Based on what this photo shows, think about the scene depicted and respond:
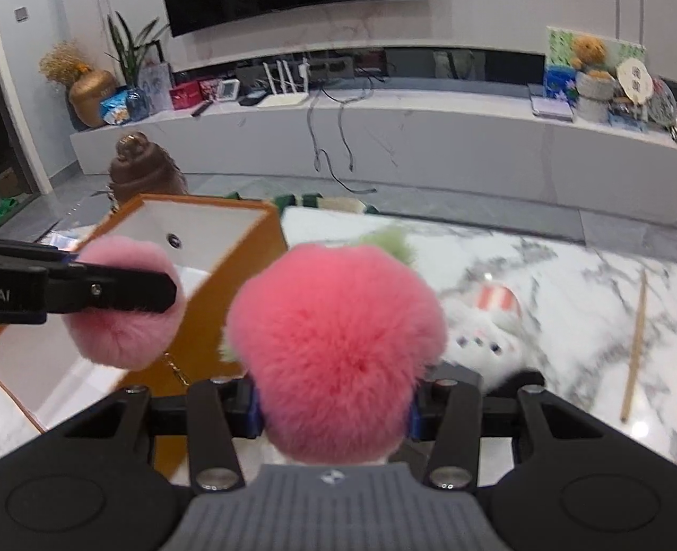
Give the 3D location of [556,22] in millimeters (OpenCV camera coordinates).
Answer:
(782, -897, 1043)

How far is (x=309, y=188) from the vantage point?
153.1 cm

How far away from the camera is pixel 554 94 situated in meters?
1.211

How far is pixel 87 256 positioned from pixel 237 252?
0.190 m

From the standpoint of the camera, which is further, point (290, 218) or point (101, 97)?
point (101, 97)

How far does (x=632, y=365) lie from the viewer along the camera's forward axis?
305 mm

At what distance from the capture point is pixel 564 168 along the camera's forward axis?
3.803 feet

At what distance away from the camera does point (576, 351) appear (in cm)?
33.8

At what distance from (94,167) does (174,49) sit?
0.973m

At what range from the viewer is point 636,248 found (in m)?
1.020

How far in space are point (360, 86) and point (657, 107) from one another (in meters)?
1.192

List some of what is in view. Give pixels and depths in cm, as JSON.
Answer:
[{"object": "marble table", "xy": [580, 336], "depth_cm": 34.9}, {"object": "pink-and-green pompom", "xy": [336, 336], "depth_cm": 9.7}]

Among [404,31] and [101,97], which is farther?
[101,97]

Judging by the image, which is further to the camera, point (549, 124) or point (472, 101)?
point (472, 101)

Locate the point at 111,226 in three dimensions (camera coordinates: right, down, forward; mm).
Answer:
(-277, -59, 425)

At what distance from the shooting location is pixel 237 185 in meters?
1.657

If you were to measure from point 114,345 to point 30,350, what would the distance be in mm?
306

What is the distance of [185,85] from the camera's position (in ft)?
5.719
